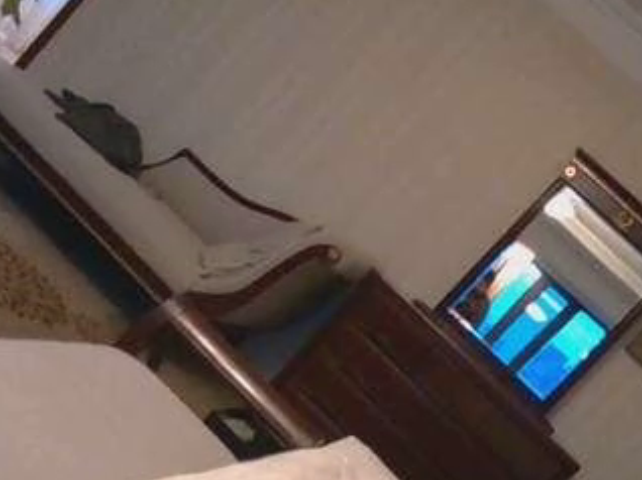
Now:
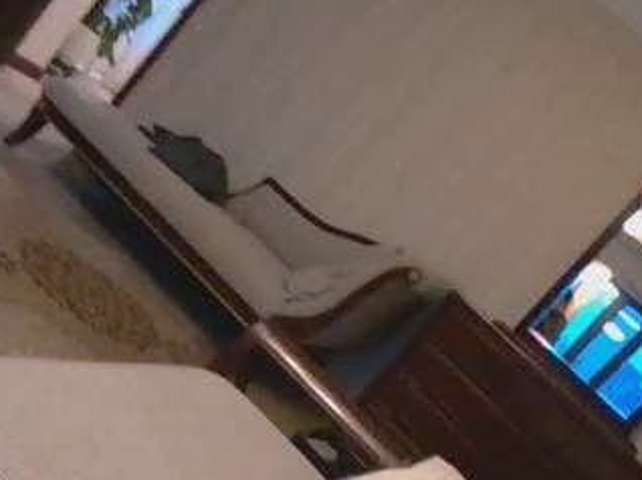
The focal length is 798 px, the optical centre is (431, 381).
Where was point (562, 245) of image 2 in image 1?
[483, 225]
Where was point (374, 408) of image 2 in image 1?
[291, 388]
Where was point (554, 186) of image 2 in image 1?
[475, 167]
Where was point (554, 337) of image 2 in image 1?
[477, 318]
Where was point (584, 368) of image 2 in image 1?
[505, 348]
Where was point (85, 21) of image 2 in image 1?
out of view
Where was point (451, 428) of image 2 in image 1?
[370, 409]
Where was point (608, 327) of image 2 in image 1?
[531, 308]
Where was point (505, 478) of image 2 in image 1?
[424, 458]
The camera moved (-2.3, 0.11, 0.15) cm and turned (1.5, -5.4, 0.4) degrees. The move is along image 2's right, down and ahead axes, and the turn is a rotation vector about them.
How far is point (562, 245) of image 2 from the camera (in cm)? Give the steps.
Match in image 1: (483, 225)
Lens distortion: small
Corrected for the turn = (483, 225) rotated by (-1.5, 5.4, -0.4) degrees = (558, 244)
Parallax in x = 558 - 562 = -4 px, too small to triangulate
Depth ≈ 361.4 cm
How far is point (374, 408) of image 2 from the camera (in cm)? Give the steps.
Match in image 1: (291, 388)
Lens distortion: small
Corrected for the turn = (291, 388) rotated by (-1.5, 5.4, -0.4) degrees = (368, 409)
Parallax in x = 368 - 374 = -6 px, too small to triangulate
Depth ≈ 329.1 cm
